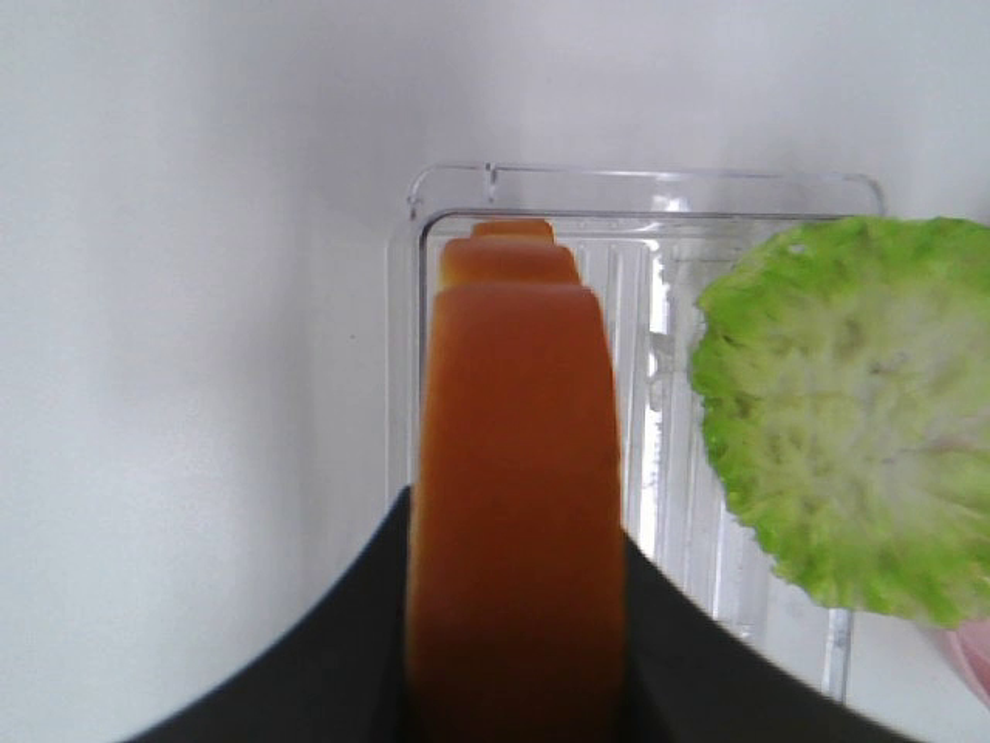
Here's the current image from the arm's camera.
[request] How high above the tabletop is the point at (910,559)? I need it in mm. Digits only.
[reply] 64
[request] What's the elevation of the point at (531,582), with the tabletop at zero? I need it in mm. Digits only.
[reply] 168
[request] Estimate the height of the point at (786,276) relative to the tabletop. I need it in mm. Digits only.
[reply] 37
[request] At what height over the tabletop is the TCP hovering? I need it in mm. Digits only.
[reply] 120
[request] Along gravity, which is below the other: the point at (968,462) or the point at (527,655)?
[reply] point at (968,462)
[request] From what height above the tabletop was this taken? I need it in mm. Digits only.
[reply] 230
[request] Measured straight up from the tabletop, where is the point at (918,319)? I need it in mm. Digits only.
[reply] 63
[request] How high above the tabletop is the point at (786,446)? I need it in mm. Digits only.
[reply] 34
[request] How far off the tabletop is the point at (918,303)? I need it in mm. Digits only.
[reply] 63
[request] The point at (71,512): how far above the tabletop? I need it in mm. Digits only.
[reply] 0
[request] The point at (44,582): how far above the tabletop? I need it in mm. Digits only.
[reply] 0
